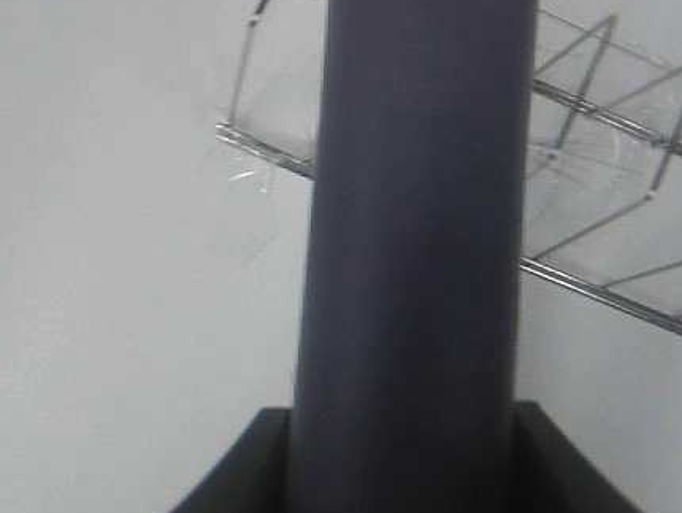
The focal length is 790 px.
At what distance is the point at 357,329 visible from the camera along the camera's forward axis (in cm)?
9.8

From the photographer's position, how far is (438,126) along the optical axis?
0.322 ft

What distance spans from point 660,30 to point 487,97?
348 millimetres

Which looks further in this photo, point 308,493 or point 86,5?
point 86,5

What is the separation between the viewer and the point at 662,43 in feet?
1.313

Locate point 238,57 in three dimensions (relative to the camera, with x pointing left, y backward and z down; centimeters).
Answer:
(4.6, -36.7, -9.0)

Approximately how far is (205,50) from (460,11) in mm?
283

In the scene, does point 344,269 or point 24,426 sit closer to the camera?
point 344,269

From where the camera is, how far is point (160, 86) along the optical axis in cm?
36.0

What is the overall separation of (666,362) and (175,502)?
0.765ft

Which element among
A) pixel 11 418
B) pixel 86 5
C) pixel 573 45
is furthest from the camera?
pixel 573 45

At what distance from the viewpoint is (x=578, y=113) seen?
38.8cm

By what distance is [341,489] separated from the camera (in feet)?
0.316

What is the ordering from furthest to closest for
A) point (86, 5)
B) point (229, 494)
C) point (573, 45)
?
point (573, 45), point (86, 5), point (229, 494)

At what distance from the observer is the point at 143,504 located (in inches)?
13.08

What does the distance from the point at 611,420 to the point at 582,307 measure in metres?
0.054

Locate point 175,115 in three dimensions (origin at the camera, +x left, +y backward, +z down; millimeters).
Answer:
(73, -358, -63)

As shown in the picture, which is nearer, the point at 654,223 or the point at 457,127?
the point at 457,127

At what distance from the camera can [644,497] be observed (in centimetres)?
36.2

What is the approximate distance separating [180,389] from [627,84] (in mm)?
262

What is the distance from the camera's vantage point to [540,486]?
0.094m

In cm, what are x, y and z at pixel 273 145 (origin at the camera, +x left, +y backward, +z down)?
(3.0, -36.3, -5.0)

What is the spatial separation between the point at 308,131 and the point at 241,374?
11.4 cm
